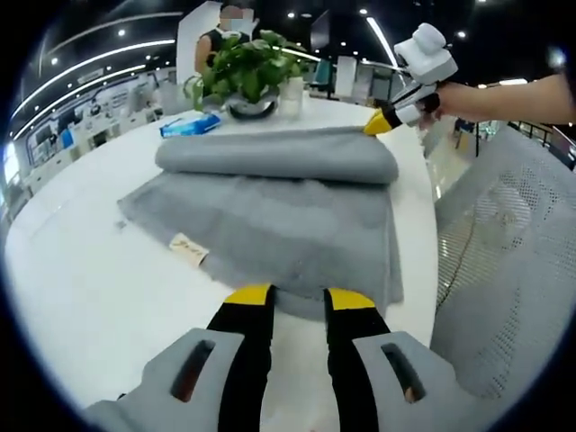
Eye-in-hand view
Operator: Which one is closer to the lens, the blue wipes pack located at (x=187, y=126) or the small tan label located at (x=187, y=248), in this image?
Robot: the small tan label
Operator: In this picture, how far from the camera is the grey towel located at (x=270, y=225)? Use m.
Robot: 0.164 meters
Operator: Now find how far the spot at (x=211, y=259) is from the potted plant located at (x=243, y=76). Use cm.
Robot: 47.9 centimeters
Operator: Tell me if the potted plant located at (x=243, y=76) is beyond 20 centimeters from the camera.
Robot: yes
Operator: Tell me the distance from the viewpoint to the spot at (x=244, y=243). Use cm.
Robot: 15.1 centimeters
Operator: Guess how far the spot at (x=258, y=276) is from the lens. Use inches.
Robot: 5.1 inches
